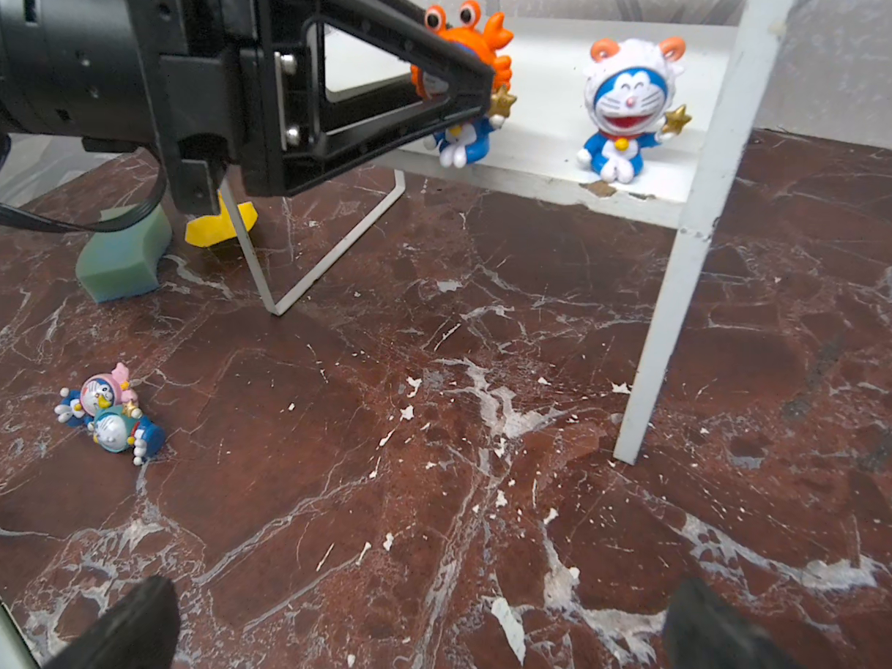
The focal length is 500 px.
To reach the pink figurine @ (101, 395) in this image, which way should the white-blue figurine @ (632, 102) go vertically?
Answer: down
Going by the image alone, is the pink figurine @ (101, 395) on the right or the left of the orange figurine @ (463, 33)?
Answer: left
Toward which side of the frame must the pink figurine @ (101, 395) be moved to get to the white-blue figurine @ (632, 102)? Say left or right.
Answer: right
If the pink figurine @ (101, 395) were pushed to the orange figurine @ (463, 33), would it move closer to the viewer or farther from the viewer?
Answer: closer
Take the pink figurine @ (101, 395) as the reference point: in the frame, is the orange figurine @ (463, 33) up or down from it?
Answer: up
